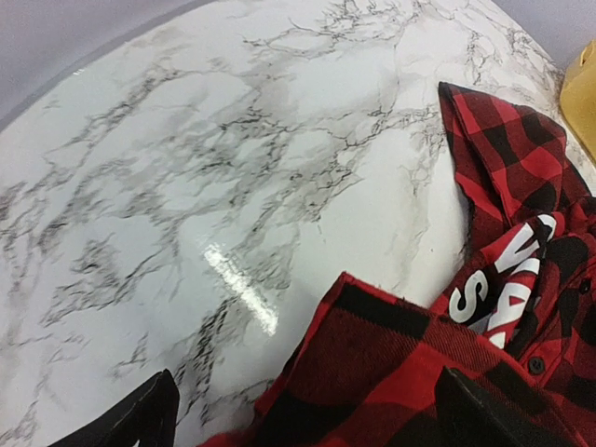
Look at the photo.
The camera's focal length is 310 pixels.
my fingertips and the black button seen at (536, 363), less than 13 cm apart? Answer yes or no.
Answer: No
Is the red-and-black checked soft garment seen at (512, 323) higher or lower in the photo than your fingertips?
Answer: Higher
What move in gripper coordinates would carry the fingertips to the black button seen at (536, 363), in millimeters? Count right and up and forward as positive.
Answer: (148, -53, 39)
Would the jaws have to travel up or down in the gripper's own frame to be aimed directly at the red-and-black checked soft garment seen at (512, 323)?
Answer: down
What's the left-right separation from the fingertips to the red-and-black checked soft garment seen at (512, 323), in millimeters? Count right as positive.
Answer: 119
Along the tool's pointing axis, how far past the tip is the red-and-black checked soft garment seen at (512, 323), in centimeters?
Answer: 5.1
